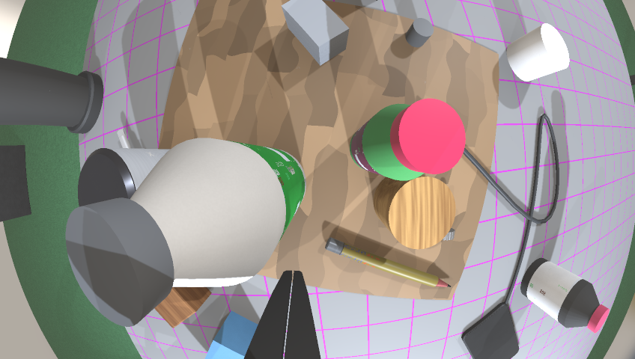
> Let me know the depth of the marker located at (383, 263). Measure in millimeters. Roughly is fine. Leave out the unit.
212
> Estimate the extra distance from the camera to point (183, 122) compared with the block located at (316, 28). Measure in millimeters. Roughly is fine. Leave out the unit.
52
> How far from the camera would you say the bottle located at (199, 221) is in millimeters? Roughly is fine. Leave out the unit.
61
> What's the camera depth reading for the cylinder located at (415, 210) in millimeters? Roughly is fine. Leave out the unit.
160
> Okay, point (437, 351) versus point (407, 198): which one's closer to the camera?
point (407, 198)
